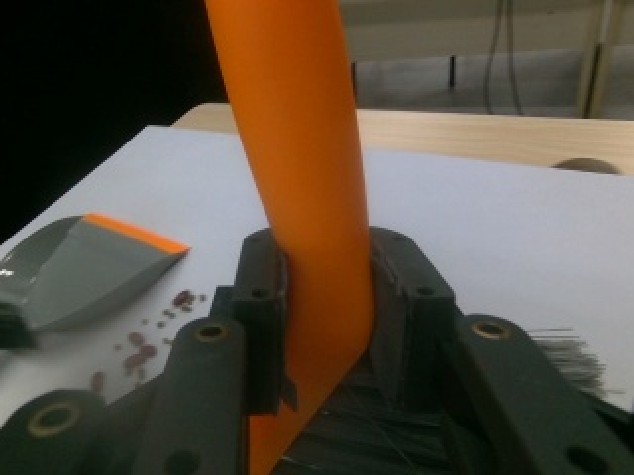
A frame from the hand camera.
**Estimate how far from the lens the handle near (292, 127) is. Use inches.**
Around 3.1 in.

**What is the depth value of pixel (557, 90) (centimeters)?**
I'd say 146.6 cm.

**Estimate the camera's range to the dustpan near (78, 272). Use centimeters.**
The camera is 40.8 cm from the dustpan near (78, 272).

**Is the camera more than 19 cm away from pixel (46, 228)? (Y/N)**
Y

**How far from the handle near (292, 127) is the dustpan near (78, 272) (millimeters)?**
Roughly 406 mm.

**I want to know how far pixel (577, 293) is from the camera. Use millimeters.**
Estimated at 268 mm.

